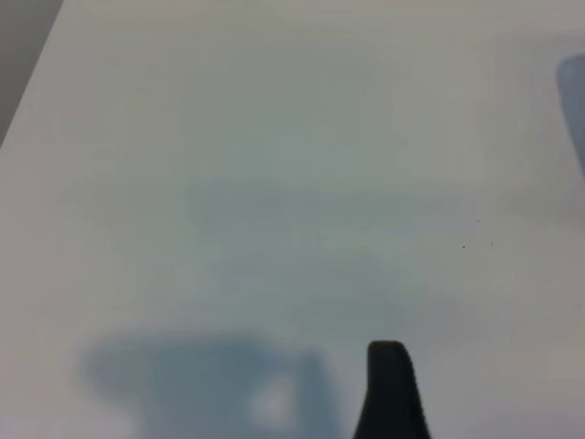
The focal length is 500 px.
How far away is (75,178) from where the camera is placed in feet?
1.02

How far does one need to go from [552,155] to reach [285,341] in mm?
208

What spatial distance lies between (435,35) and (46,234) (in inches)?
11.88

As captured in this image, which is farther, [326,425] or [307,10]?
[307,10]

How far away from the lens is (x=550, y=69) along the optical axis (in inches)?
14.04

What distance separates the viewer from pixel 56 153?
319 mm

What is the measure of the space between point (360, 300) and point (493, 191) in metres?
0.11

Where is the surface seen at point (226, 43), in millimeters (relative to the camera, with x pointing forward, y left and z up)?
(370, 49, 131)

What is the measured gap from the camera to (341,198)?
0.988 ft

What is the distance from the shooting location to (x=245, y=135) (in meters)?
0.33

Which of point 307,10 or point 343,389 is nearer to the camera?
point 343,389

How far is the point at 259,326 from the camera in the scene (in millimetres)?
261

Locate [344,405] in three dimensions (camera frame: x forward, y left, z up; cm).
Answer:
(24.2, -2.5, -8.9)

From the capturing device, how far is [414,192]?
0.995ft

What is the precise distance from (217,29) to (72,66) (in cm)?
10.8

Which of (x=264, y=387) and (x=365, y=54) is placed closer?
(x=264, y=387)

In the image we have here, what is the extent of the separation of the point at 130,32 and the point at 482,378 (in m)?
0.33

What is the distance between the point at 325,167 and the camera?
1.025 ft

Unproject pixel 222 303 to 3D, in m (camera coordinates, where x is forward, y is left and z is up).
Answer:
(0.268, 0.038, -0.045)

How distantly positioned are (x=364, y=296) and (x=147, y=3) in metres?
0.29

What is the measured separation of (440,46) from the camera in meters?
0.37
